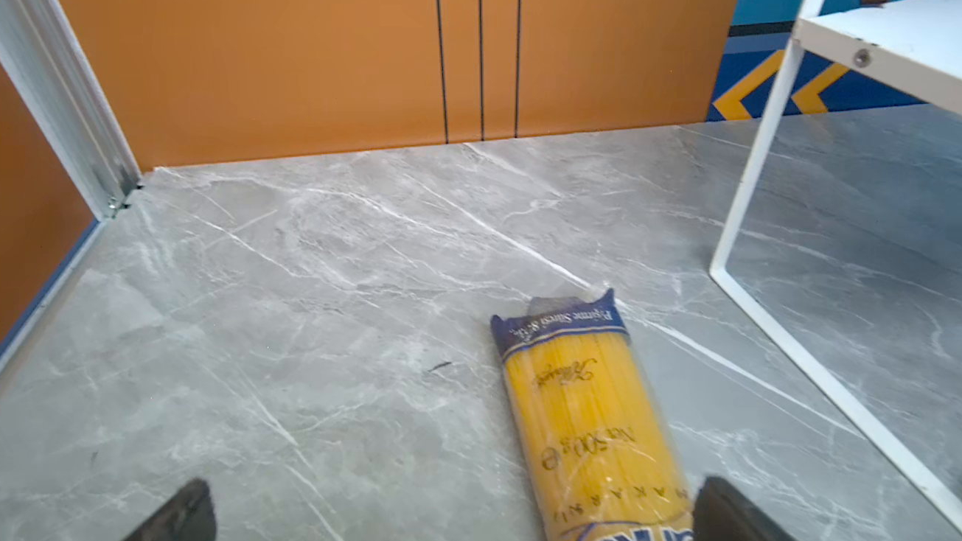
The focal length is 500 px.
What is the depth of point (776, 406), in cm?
27.1
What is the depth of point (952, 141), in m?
0.450
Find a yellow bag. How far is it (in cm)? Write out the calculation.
Location: (613, 496)
Edges: (540, 510), (681, 474)
Size in the image = sqrt((681 - 540)^2 + (510 - 474)^2) = 146 px
True size ≈ 6.4 cm
Distance from the camera = focal length * true size / size in the image = 500 * 6.4 / 146 = 21.9 cm
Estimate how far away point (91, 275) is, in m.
0.378
